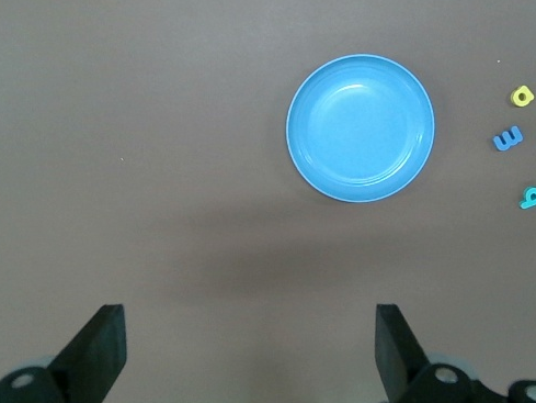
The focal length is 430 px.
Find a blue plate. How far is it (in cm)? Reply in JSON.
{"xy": [361, 112], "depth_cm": 57.8}
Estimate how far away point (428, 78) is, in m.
0.578
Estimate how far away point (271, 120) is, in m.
0.590
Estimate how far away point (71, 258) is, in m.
0.622
